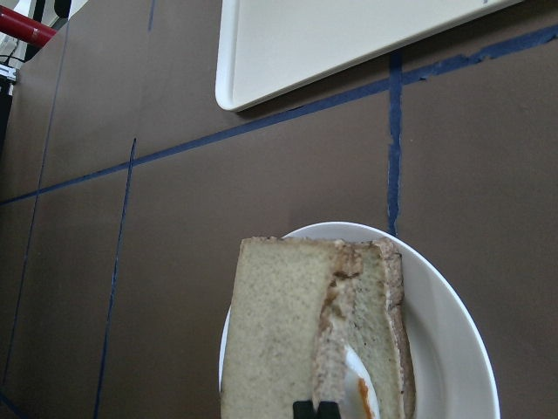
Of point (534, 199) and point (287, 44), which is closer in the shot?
point (534, 199)

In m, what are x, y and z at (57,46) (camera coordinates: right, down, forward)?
(-0.534, -0.387, 0.963)

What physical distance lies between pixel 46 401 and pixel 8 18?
0.960 metres

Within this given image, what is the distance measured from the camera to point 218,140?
43.5 centimetres

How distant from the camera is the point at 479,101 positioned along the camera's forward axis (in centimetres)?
25.2

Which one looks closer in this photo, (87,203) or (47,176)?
(87,203)

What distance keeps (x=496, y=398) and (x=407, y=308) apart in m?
0.062

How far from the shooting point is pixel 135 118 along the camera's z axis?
1.927ft

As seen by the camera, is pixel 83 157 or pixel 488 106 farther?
pixel 83 157

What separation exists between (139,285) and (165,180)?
132 mm

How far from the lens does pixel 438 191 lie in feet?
0.849

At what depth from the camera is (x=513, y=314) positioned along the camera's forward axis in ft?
0.716

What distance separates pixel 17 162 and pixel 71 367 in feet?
2.155

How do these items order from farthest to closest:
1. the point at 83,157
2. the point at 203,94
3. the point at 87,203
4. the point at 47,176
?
1. the point at 47,176
2. the point at 83,157
3. the point at 87,203
4. the point at 203,94

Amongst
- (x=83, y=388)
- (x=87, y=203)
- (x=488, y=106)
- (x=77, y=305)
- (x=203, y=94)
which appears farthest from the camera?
(x=87, y=203)

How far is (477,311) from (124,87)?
59.6 centimetres

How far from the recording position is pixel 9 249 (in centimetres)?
91.6

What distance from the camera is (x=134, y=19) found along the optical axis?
26.00 inches

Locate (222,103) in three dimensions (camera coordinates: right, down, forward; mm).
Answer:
(-59, -109, 418)

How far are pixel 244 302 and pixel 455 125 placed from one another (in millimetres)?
173

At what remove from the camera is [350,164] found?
310mm

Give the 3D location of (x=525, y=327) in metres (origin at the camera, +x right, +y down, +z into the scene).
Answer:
(0.130, 0.063, 0.213)

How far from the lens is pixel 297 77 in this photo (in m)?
0.359
